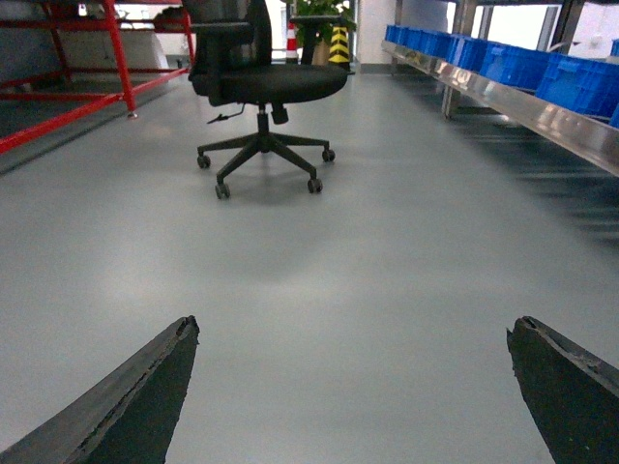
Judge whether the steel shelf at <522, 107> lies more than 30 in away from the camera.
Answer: yes
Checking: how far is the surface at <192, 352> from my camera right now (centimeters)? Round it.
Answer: Maybe 10 cm.
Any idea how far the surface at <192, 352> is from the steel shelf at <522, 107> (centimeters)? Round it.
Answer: Just about 164 cm.
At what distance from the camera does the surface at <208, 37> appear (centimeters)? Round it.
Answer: Depth: 128 cm.
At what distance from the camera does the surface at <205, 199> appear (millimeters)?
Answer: 1505 mm or so.
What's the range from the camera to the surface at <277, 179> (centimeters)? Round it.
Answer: Looks like 168 cm.
